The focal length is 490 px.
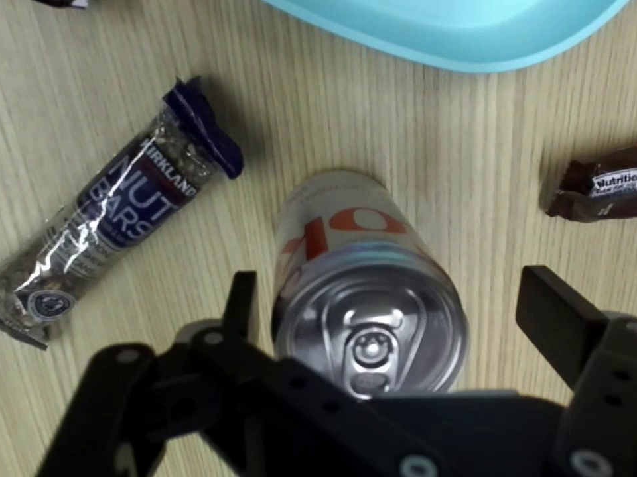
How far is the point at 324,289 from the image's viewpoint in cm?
13.8

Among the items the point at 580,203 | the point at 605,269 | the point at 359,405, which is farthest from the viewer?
the point at 605,269

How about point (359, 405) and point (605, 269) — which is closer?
point (359, 405)

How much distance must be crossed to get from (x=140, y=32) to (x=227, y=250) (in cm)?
10.1

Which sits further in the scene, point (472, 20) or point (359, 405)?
point (472, 20)

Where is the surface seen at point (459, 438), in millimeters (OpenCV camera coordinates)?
(25, 36, 88)

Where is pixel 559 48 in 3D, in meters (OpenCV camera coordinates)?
(0.089, -0.071, 0.185)

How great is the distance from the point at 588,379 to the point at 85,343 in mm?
230

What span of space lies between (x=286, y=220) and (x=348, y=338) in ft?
0.231

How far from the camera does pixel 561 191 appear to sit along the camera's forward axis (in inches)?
8.85

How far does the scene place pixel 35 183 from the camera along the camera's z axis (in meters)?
0.216

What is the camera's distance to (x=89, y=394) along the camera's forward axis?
94 millimetres

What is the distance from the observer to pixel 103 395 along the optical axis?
0.094 m

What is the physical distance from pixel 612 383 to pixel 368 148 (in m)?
0.144

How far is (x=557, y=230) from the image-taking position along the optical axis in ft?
0.771

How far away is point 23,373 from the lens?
0.822 feet

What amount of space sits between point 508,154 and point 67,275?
205 millimetres

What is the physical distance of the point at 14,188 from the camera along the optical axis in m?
0.216

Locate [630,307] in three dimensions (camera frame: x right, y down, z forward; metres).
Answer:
(0.155, 0.034, 0.250)

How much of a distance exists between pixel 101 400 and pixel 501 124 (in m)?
0.192

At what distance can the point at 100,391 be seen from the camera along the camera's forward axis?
0.095 metres

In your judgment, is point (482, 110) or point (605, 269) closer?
point (482, 110)

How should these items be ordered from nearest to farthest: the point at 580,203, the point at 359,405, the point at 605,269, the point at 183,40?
the point at 359,405, the point at 183,40, the point at 580,203, the point at 605,269
